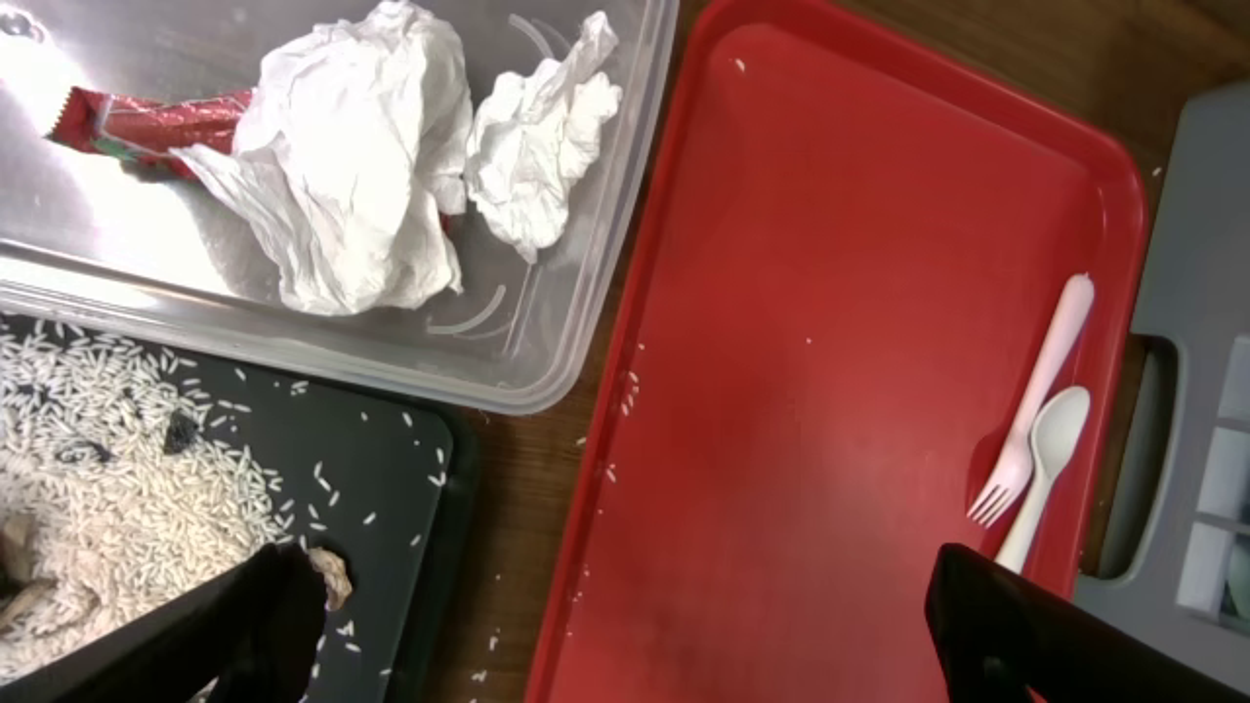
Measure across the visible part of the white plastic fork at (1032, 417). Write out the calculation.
Real span ≈ 15.5 cm
Edge pixels: (986, 526), (1090, 282)
Span in the image = √((1090 - 986)² + (526 - 282)²) = 265 px
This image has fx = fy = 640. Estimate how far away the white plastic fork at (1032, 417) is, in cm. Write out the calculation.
Depth = focal length × real span / span in the image = 640 × 15.5 / 265 = 37.4 cm
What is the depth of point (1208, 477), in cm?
33.6
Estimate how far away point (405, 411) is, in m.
0.273
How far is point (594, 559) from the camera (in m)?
0.296
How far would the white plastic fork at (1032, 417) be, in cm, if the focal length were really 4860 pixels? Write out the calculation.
Depth = focal length × real span / span in the image = 4860 × 15.5 / 265 = 284.3 cm
